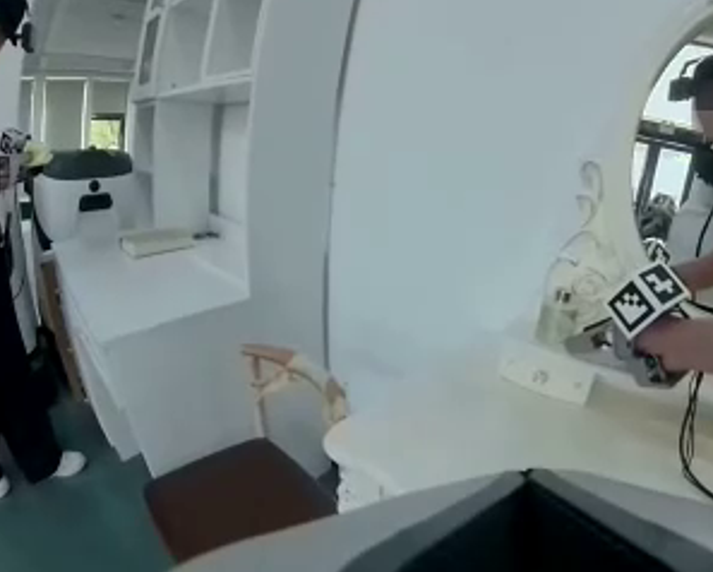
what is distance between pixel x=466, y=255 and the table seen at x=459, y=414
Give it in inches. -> That's roughly 15.3in.
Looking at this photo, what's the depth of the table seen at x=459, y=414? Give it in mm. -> Roughly 549mm from the viewpoint.
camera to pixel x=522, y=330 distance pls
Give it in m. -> Approximately 0.648m.
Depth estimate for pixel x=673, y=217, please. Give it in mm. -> Roughly 491mm.
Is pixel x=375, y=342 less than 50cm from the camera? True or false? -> False.
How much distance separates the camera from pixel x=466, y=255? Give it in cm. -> It's 80.4cm away.
